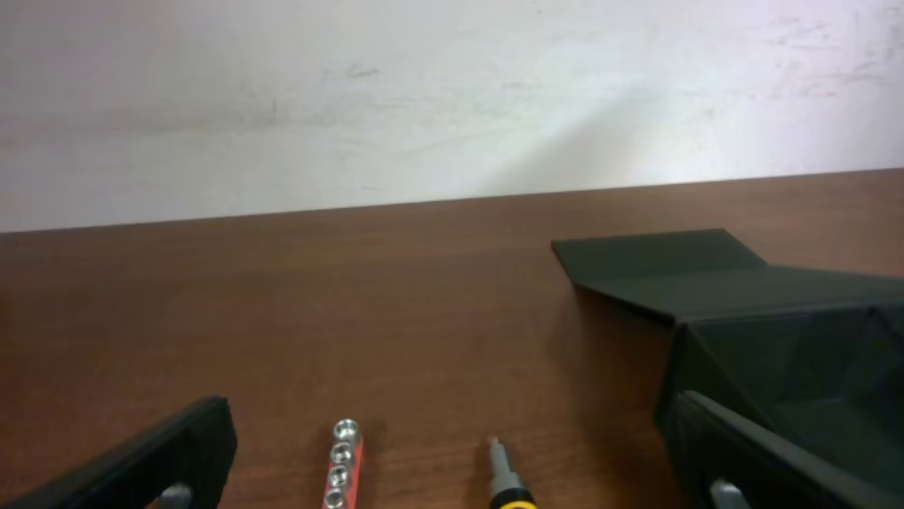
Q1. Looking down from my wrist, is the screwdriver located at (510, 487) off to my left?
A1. No.

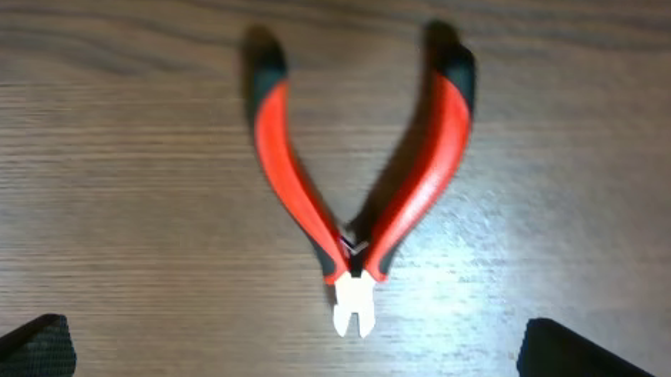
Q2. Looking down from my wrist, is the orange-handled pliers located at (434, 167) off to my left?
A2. No.

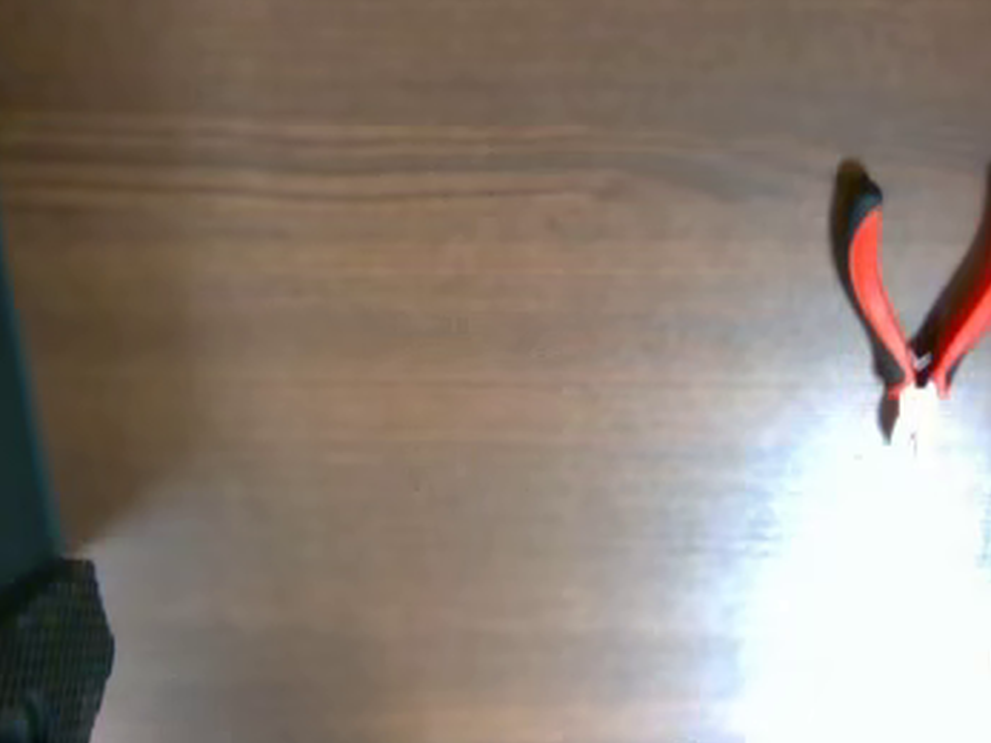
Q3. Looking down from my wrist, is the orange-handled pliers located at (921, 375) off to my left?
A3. No.

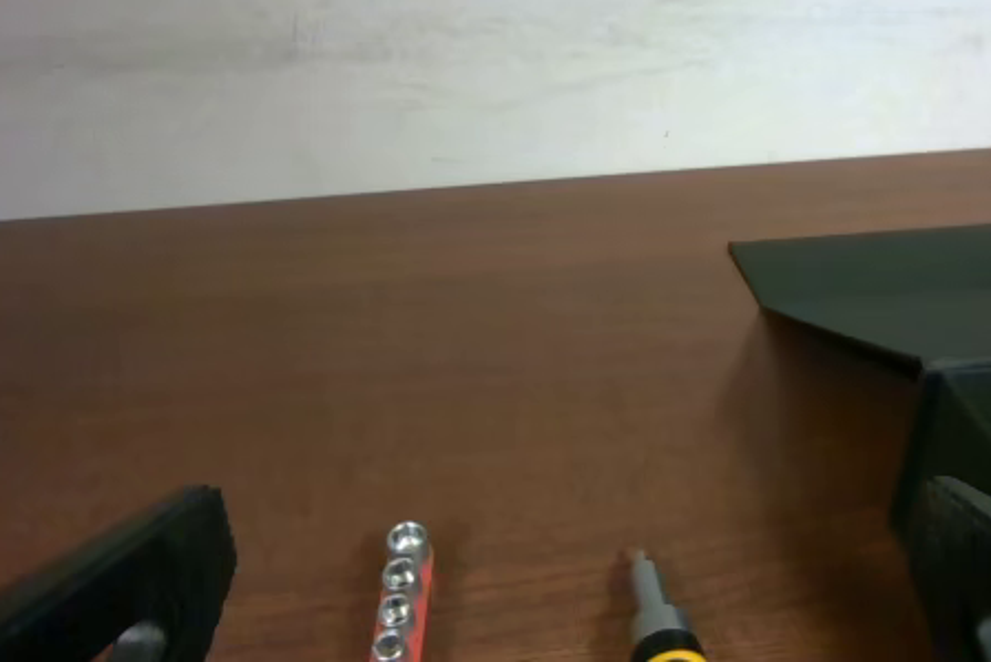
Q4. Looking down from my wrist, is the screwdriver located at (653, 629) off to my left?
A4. No.

